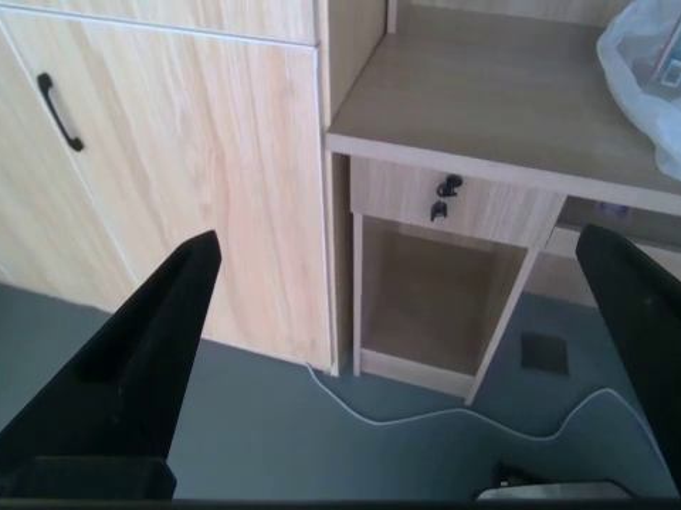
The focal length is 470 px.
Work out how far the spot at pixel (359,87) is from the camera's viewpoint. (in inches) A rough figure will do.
27 in
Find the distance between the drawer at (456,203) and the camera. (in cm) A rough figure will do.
65 cm
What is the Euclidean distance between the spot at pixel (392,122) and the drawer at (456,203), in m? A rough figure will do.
0.14 m
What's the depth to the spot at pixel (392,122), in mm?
635 mm
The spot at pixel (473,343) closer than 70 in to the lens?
yes
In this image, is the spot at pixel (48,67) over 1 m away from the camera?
no
